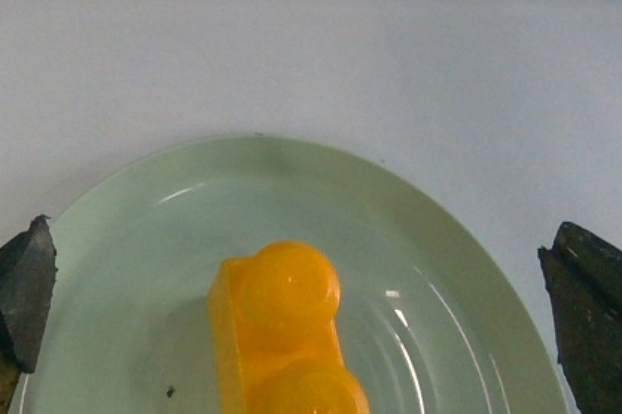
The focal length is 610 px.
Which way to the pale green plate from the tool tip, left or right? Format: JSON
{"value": "right"}
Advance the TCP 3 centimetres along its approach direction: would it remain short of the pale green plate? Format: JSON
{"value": true}
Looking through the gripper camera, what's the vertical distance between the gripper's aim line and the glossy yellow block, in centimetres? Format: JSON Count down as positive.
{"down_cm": 6}
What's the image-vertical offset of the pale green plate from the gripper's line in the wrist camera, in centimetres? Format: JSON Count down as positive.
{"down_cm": 11}
